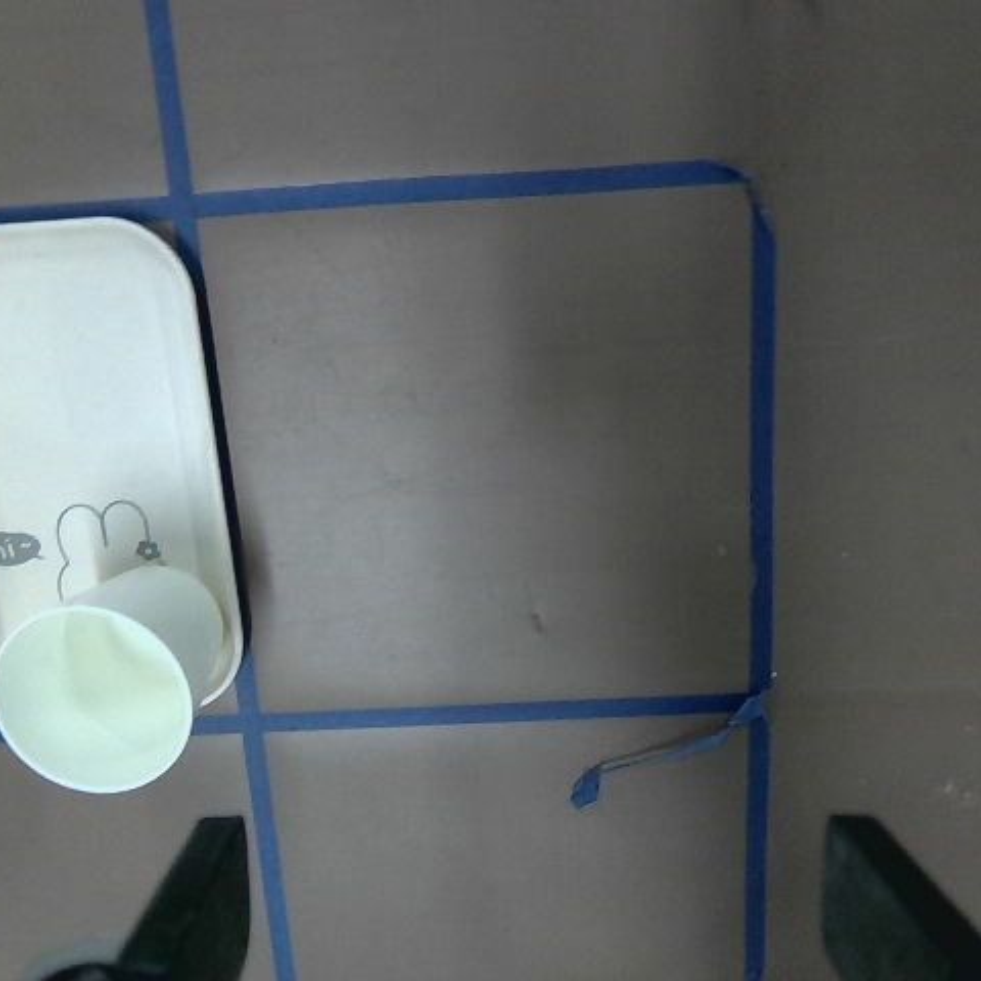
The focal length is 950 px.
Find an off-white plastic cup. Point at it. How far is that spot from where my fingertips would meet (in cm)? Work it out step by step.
Where the fingertips would meet: at (544, 834), depth ~ 16.0 cm
Off-white plastic cup: at (101, 683), depth ~ 42.6 cm
Ahead = object depth - fingertip depth = 42.6 - 16.0 = 26.6 cm
Right of the fingertips ~ -17.9 cm
Down from the fingertips ~ 2.8 cm
Distance = sqrt(ahead**2 + right**2 + down**2) = sqrt(26.6**2 + (-17.9)**2 + 2.8**2) = 32.2 cm
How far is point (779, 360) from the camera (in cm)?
40.5
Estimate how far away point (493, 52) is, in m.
0.377
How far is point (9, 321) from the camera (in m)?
0.405
